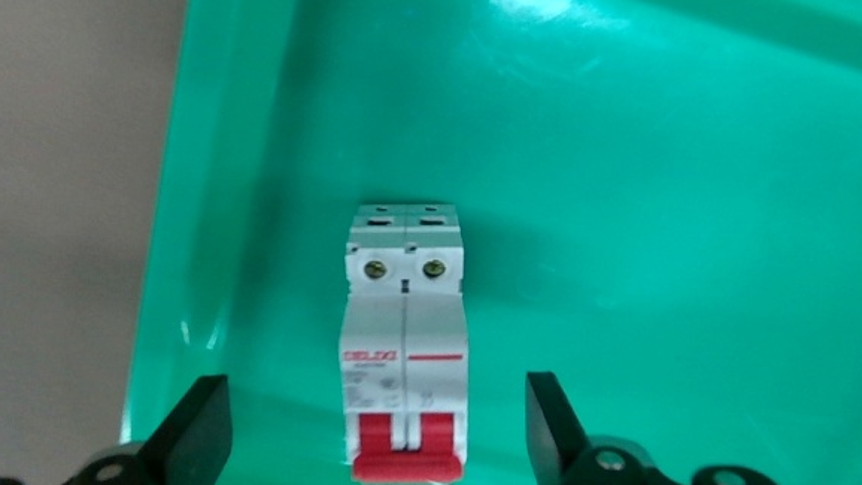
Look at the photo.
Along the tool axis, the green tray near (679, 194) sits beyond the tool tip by 0.052 m.
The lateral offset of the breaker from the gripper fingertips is 0.008 m right.
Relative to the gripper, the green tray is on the right.
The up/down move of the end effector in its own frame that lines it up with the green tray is 0.048 m up.
